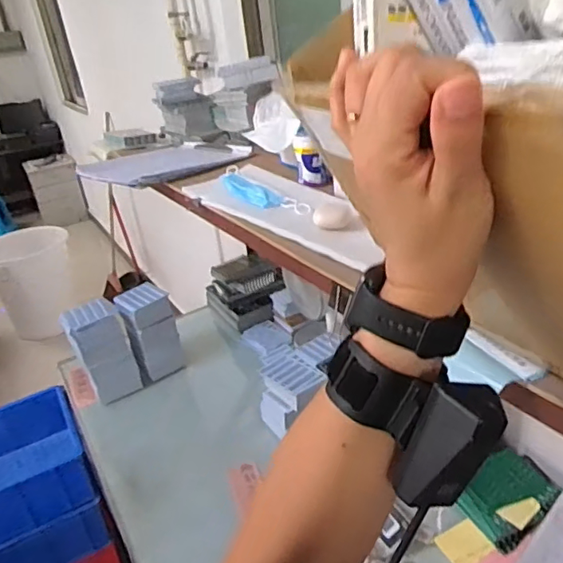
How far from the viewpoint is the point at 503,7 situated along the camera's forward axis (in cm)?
32.4

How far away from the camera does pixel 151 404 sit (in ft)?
4.383

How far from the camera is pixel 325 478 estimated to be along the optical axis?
291mm

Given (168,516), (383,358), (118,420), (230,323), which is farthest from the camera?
(230,323)

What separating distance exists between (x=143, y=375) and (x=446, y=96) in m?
1.375

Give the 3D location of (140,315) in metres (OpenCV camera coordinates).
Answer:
(-0.370, 0.089, 1.403)

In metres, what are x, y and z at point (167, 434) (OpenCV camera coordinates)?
(-0.258, 0.345, 1.206)

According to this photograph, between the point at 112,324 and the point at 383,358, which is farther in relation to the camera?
the point at 112,324

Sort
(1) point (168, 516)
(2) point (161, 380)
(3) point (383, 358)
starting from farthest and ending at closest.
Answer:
(2) point (161, 380)
(1) point (168, 516)
(3) point (383, 358)

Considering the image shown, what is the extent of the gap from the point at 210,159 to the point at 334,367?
926 mm

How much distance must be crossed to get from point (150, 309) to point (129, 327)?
7.1 centimetres

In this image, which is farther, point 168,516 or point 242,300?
point 242,300

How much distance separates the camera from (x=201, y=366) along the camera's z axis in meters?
1.529

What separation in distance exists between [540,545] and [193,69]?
1.604m

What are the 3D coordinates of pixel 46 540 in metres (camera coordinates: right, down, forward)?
(-0.593, 0.653, 1.348)

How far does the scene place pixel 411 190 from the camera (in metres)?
0.237

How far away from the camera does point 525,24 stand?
33.2 centimetres

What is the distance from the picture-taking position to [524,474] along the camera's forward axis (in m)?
0.963

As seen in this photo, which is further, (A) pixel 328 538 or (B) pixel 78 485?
(B) pixel 78 485

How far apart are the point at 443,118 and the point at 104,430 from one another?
129.5cm

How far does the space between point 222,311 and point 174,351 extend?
11.37 inches

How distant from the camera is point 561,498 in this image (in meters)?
0.932

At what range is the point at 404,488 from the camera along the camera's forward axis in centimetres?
27.5
